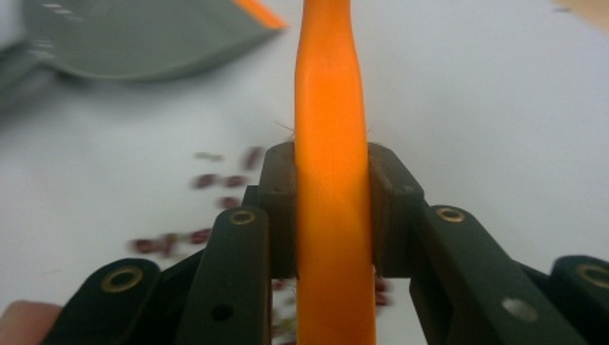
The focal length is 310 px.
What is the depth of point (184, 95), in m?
0.231
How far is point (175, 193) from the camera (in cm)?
20.5
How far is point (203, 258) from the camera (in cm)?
6.1
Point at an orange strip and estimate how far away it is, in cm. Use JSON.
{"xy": [335, 309], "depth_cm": 8.5}
